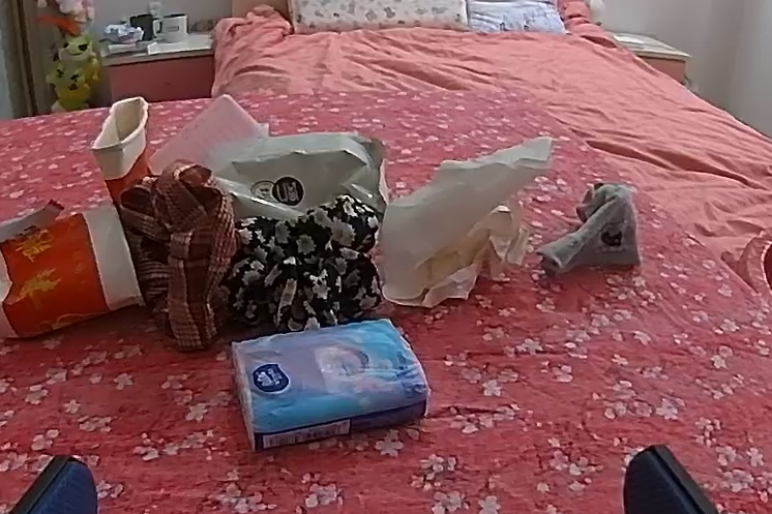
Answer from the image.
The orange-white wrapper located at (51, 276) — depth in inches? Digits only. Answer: 11.1
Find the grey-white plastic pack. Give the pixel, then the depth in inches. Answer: (299, 173), 13.9 in
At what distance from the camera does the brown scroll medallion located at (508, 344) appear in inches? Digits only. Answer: Not in view.
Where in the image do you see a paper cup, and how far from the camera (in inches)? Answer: (120, 142), 13.1 in
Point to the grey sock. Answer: (599, 230)
